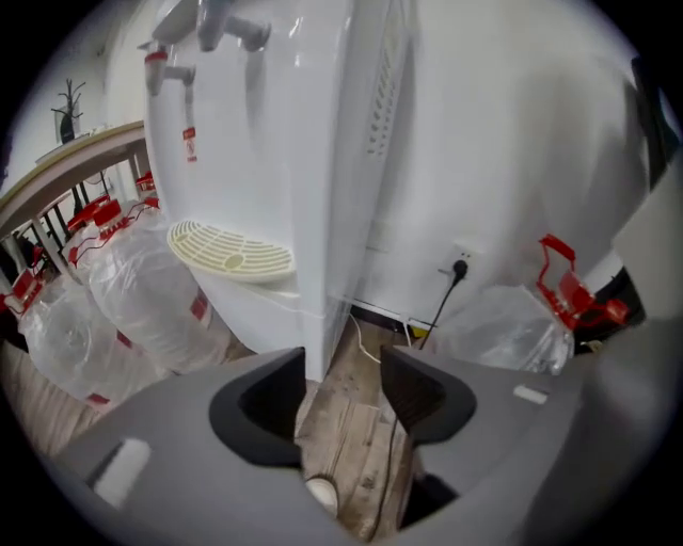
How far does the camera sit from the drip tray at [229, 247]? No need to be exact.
15 centimeters
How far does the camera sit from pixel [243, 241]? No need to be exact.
16 centimeters
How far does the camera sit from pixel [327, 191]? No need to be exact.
8 centimeters
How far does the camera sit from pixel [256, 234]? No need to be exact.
16 centimeters
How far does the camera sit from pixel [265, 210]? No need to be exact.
14 centimeters
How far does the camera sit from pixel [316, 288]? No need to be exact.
14 centimeters
